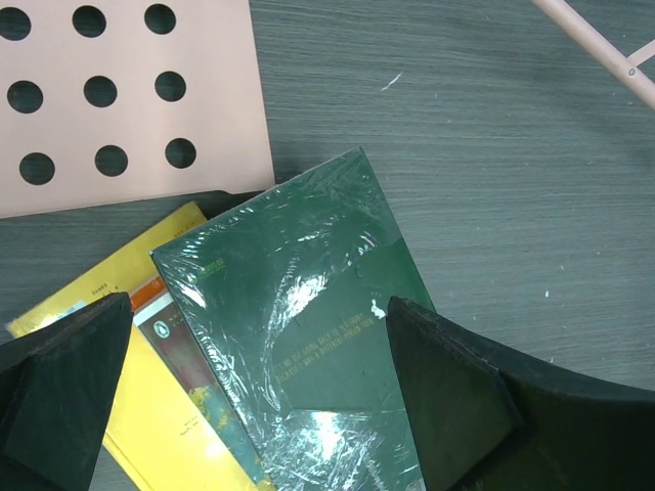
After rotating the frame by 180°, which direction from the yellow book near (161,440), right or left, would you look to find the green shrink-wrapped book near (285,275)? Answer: Left.
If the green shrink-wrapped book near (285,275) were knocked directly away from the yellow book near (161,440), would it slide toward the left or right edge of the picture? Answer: Right.
